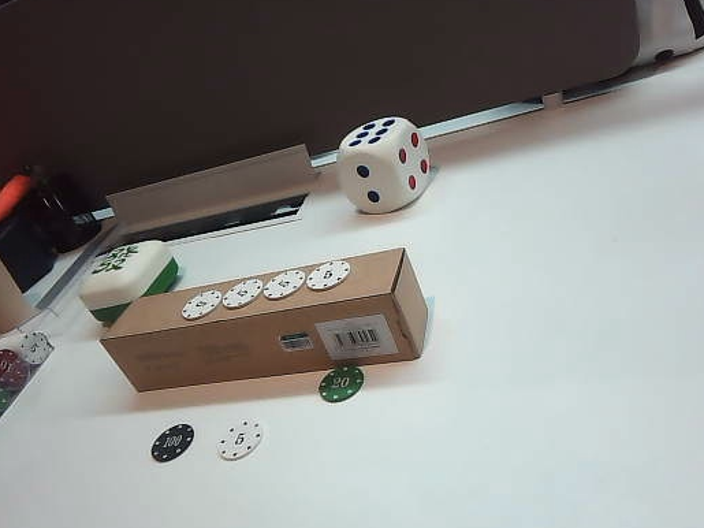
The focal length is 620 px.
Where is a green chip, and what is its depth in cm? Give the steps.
Position in the image: (343, 380)
Edges: (321, 396), (361, 372)
Size in the image = √((361 − 321)² + (396 − 372)²) = 47 px
Physical size ≈ 3.8 cm
Depth = focal length × physical size ÷ size in the image = 620 × 3.8 ÷ 47 = 50.1 cm
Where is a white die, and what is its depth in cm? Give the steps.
Position in the image: (383, 162)
Edges: (339, 174), (429, 156)
Size in the image = √((429 − 339)² + (174 − 156)²) = 92 px
Physical size ≈ 10.8 cm
Depth = focal length × physical size ÷ size in the image = 620 × 10.8 ÷ 92 = 72.8 cm
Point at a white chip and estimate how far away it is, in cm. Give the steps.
Position in the image: (204, 301)
Edges: (183, 317), (220, 292)
Size in the image = √((220 − 183)² + (317 − 292)²) = 45 px
Physical size ≈ 3.9 cm
Depth = focal length × physical size ÷ size in the image = 620 × 3.9 ÷ 45 = 53.7 cm
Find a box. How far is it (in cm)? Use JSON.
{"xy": [368, 319], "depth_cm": 48.3}
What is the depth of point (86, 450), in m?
0.567
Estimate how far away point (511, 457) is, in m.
0.390
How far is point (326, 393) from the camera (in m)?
0.503
